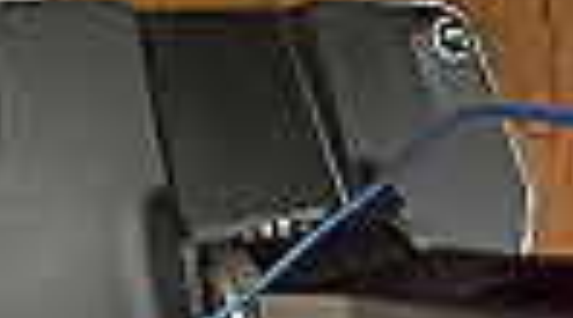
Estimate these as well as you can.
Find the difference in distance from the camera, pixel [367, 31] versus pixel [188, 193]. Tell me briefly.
13.5 cm more distance.

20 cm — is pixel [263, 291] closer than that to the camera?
no

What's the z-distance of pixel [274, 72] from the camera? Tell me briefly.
Roughly 54.3 cm.

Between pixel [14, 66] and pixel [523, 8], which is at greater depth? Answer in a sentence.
Pixel [523, 8] is further.

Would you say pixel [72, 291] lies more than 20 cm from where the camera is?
yes

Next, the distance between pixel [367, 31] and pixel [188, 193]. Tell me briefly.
Approximately 28.1 cm.

